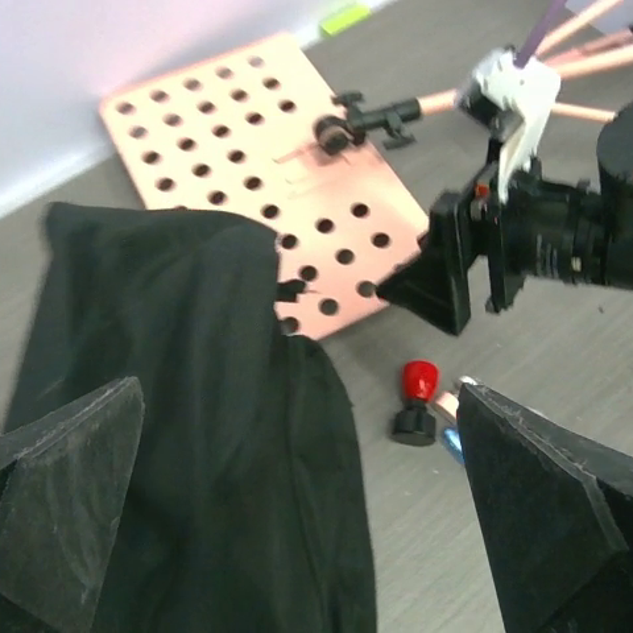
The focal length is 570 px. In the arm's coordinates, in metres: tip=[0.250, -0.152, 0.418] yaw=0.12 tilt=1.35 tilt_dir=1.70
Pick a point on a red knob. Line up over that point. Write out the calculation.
Red knob: at (421, 372)
Spot straight below the gripper: (311, 516)
Gap right in the picture ≈ 0.104 m
Gap up in the picture ≈ 0.151 m
Picture right, in the arm's axes = (cos(yaw), sin(yaw)) = (cos(0.12), sin(0.12)) = (0.993, 0.120)
Picture up, in the arm's axes = (-sin(yaw), cos(yaw)) = (-0.120, 0.993)
Move = gap right × picture right + gap up × picture up = 0.104 × (0.993, 0.120) + 0.151 × (-0.120, 0.993) = (0.085, 0.162) m
Goal = tip + move = (0.250, -0.152) + (0.085, 0.162) = (0.335, 0.010) m
Distance to move = √(0.085² + 0.162²) = 0.183 m
Lined up before moving (within 0.02 m)? 0.183 ≥ 0.02, so no
